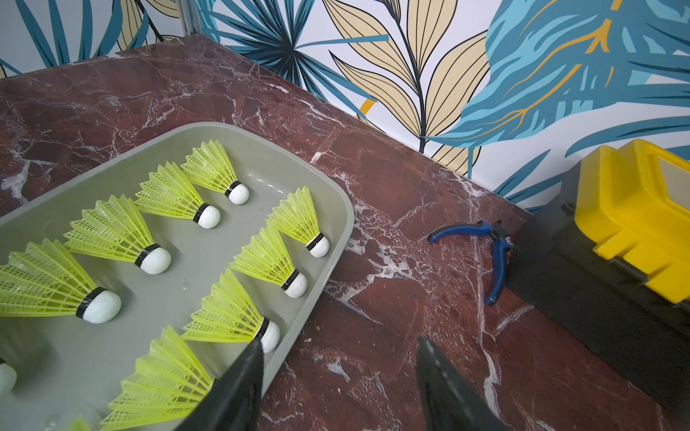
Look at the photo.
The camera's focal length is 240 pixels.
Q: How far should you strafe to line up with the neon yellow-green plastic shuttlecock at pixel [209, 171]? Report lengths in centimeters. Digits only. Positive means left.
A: +16.6
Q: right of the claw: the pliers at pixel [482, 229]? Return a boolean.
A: True
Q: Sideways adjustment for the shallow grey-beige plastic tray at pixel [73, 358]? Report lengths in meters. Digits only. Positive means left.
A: +0.231
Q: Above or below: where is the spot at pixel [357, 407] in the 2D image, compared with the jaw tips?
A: Below
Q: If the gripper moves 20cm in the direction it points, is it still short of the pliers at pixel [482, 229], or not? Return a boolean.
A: True
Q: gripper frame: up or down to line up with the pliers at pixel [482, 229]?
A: down
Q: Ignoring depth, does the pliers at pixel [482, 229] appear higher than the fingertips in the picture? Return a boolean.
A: True
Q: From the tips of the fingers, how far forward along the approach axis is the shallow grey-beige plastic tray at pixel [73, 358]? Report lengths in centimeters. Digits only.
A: 7.0
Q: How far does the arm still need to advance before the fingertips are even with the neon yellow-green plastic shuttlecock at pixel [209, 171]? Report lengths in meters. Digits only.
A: 0.231
